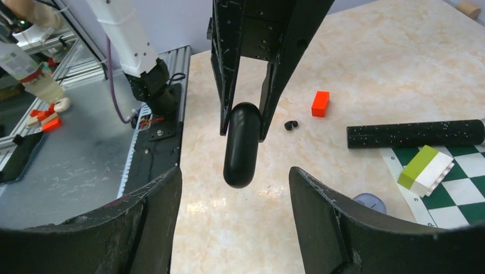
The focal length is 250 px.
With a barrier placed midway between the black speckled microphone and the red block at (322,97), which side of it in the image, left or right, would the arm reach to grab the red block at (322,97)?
Left.

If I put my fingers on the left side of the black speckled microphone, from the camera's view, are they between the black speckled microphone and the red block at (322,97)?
Yes.

